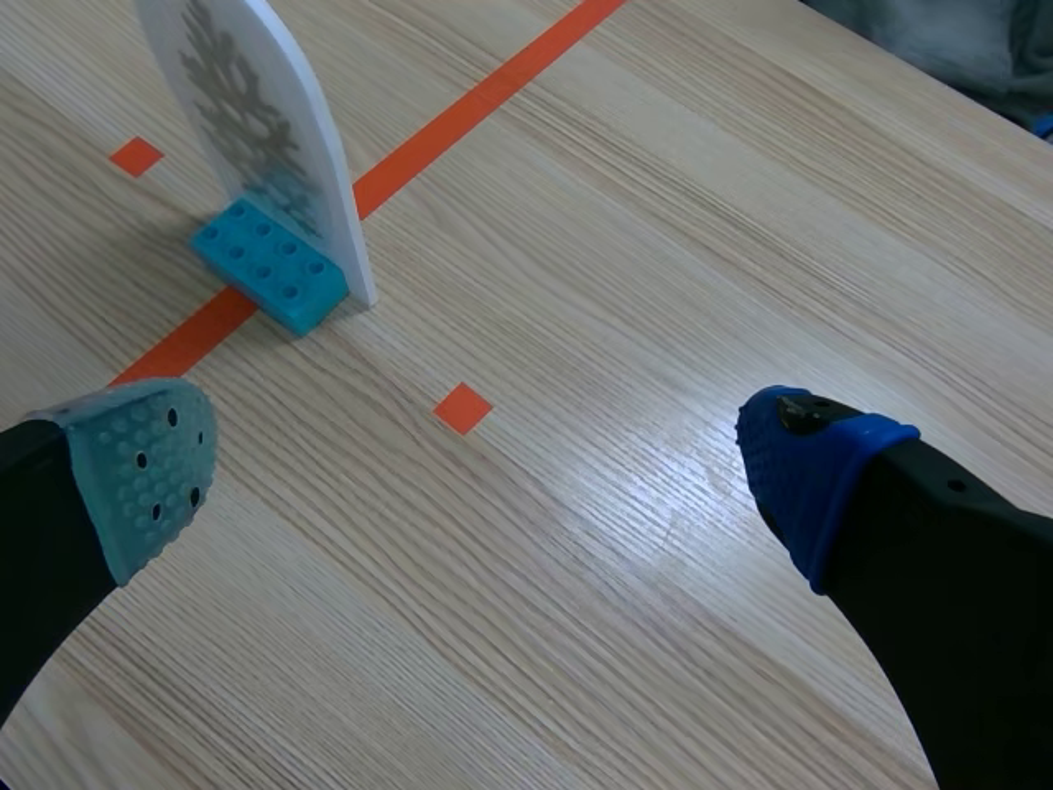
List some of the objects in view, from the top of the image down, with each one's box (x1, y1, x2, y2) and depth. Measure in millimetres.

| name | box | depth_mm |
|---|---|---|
| white plastic board | [137, 0, 377, 306] | 216 |
| teal building block | [191, 199, 349, 336] | 285 |
| teal building block | [30, 379, 217, 586] | 90 |

